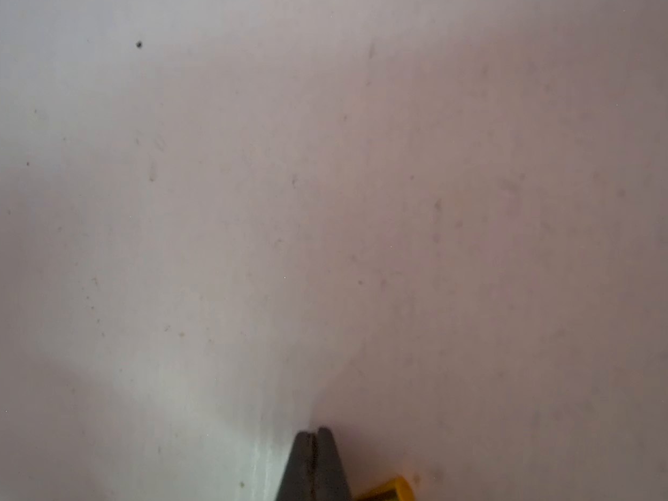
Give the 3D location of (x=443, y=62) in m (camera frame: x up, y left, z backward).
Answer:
(0.039, -0.024, -0.080)

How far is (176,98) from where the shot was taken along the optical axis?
0.351ft

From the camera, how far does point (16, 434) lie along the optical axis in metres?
0.154

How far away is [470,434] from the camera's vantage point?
86 millimetres

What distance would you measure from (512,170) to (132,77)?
115 millimetres

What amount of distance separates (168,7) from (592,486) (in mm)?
157

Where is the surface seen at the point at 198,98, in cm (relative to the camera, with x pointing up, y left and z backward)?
(4.2, 4.0, -10.4)

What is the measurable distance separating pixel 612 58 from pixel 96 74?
14.5 centimetres

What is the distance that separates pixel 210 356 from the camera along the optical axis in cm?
11.1

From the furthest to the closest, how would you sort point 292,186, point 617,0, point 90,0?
1. point 90,0
2. point 292,186
3. point 617,0

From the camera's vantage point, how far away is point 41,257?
0.451ft

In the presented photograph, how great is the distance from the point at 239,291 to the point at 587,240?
0.280 ft

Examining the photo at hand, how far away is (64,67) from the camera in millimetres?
124

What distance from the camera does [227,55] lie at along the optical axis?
99mm

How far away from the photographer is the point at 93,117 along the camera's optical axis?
0.396 ft

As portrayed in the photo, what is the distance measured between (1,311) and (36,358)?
2.9cm

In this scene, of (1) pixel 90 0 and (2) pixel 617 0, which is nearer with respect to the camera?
(2) pixel 617 0

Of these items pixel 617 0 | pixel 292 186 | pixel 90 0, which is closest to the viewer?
pixel 617 0

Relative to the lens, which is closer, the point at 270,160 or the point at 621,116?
the point at 621,116

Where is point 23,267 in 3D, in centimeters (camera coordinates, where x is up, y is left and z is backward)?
(-0.6, 12.9, -14.2)

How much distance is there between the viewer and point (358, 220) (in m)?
0.090

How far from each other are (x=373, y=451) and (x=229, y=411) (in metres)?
0.045

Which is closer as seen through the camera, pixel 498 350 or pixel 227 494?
pixel 498 350
